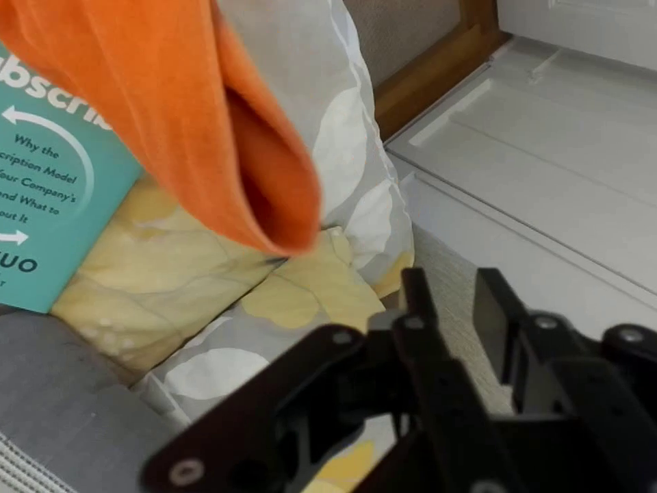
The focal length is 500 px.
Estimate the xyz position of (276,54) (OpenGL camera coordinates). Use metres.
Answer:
(-0.052, 0.192, -0.506)

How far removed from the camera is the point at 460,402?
89 mm

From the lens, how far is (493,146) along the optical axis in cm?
147.1

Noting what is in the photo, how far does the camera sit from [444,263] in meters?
0.907

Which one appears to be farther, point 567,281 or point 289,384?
point 567,281

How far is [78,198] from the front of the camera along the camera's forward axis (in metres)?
0.462

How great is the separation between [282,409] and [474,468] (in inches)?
1.51

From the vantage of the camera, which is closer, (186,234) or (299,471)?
(299,471)

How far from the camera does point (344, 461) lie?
59.0 cm

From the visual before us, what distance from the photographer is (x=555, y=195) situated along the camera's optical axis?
1276 millimetres

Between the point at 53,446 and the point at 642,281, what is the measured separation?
43.41 inches

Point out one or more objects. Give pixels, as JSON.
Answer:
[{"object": "towel", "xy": [169, 116]}]

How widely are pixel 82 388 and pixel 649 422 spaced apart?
500 mm

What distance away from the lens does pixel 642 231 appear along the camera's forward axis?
1126 millimetres

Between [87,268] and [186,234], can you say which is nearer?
[87,268]

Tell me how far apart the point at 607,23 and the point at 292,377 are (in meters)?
1.576

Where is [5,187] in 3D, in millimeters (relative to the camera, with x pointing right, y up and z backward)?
(-264, 48, -428)

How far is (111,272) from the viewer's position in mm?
531
